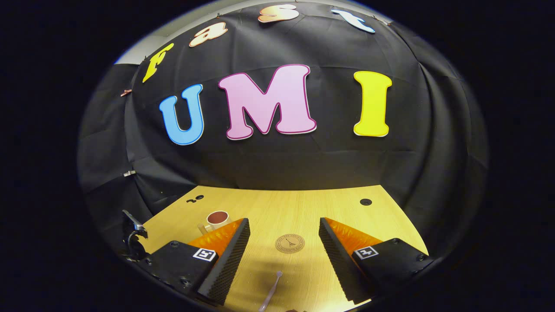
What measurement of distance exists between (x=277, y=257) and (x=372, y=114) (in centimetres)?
64.2

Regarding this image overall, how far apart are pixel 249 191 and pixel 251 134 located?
0.343m

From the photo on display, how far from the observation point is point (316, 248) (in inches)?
12.44

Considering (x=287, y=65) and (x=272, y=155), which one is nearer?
(x=287, y=65)

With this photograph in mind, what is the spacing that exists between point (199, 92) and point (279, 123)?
394 millimetres

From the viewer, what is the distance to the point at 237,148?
587 millimetres

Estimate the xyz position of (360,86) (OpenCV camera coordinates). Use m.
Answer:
(0.314, -0.320, 0.393)

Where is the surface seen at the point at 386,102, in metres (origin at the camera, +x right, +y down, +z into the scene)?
(0.435, -0.265, 0.389)

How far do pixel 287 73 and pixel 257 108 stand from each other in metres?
0.194

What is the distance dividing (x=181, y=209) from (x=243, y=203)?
341mm

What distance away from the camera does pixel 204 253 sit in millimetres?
64

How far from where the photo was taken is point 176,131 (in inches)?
22.17

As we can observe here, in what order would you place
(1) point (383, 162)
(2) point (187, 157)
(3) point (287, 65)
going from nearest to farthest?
(3) point (287, 65), (1) point (383, 162), (2) point (187, 157)

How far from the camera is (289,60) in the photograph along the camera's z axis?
1.300 ft

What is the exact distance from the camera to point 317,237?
36.0cm

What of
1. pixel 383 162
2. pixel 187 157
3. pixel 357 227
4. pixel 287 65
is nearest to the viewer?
pixel 357 227

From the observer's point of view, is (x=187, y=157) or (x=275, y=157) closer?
(x=275, y=157)

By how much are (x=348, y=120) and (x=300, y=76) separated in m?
0.259

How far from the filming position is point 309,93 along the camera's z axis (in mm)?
446

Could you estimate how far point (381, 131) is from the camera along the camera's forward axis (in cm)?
44.8

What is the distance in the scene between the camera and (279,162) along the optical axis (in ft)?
1.951

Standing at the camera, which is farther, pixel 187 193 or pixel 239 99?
pixel 187 193

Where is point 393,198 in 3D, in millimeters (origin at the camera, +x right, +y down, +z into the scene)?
(606, 225, 522)
